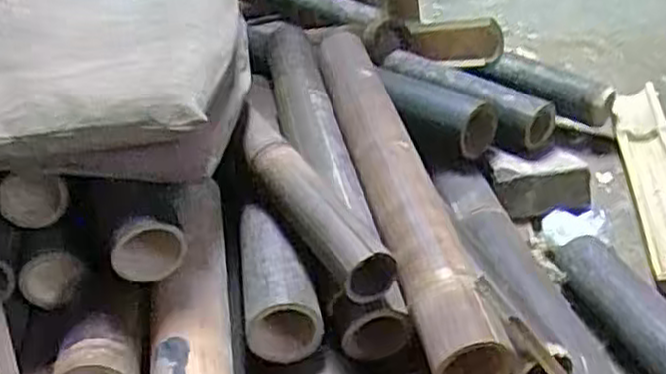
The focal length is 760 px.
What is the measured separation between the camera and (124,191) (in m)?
0.710

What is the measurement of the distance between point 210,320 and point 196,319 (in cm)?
1.2

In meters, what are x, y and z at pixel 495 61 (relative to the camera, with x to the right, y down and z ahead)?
(0.218, -0.169, 1.038)

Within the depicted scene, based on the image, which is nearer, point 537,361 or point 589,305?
point 537,361

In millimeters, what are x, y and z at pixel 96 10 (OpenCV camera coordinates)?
(-223, -167, 712)

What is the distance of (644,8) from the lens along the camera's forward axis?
169.1cm

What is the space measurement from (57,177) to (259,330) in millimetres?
232

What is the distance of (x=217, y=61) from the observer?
2.395 ft

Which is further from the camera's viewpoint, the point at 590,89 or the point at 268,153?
the point at 590,89

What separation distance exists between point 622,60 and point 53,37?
944 mm

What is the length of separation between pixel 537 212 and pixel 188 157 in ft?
1.503

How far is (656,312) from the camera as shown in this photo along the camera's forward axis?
72.8 centimetres

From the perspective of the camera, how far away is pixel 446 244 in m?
0.674

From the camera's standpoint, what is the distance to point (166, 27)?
703 mm

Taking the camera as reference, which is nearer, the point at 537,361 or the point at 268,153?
the point at 537,361

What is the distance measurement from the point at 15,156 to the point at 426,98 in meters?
0.484

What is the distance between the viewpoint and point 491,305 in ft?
2.042

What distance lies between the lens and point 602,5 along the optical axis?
1646mm

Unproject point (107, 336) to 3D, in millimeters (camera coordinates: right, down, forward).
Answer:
(-190, 126, 632)

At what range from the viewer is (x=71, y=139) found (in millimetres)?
631

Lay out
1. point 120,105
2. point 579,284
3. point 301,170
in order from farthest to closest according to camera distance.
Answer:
point 579,284
point 301,170
point 120,105

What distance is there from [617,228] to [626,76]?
444 millimetres

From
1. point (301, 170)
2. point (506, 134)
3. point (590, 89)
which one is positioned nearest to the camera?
point (301, 170)
